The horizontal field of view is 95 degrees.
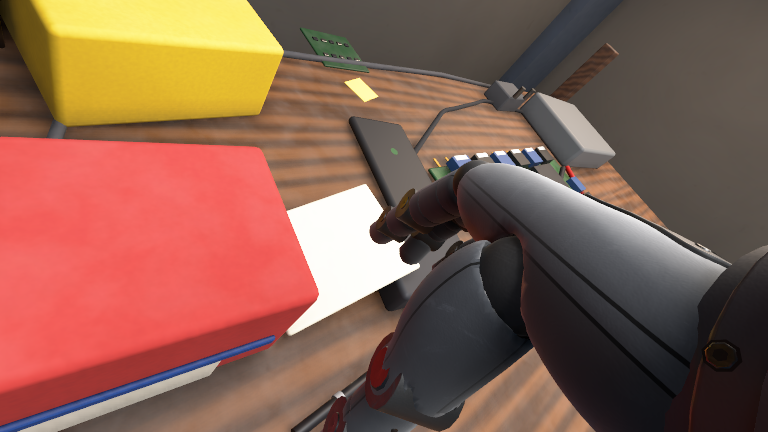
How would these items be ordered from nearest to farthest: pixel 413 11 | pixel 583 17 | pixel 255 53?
1. pixel 255 53
2. pixel 413 11
3. pixel 583 17

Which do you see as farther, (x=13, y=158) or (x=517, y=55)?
(x=517, y=55)

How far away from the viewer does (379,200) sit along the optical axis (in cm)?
58.8

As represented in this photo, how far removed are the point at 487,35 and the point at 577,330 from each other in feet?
6.590

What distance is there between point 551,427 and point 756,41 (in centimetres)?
230.0

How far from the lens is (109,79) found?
0.361 m

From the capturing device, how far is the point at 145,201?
0.247 meters

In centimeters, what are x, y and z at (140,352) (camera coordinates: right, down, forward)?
(-13.9, 7.8, 20.3)

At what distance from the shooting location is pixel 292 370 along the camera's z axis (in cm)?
36.2

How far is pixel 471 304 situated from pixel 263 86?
49.8 cm

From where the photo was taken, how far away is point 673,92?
77.70 inches

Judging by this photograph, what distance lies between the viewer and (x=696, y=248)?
6.6 centimetres

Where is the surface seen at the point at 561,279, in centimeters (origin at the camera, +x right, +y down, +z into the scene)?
(3.3, 1.2, 6.7)

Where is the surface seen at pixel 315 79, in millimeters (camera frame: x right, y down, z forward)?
(-133, -265, 692)

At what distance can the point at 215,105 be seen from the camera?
1.555 feet

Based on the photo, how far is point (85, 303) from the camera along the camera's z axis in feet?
0.646

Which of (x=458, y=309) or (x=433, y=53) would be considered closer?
(x=458, y=309)

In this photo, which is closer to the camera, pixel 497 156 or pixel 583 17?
pixel 497 156

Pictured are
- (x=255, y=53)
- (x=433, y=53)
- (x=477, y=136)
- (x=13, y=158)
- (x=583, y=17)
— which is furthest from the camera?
(x=583, y=17)

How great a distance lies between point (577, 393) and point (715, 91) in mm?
2563

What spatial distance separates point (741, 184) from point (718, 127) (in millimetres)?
319

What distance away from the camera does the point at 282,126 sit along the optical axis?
0.564 meters

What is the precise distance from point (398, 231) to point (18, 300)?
19.8 centimetres
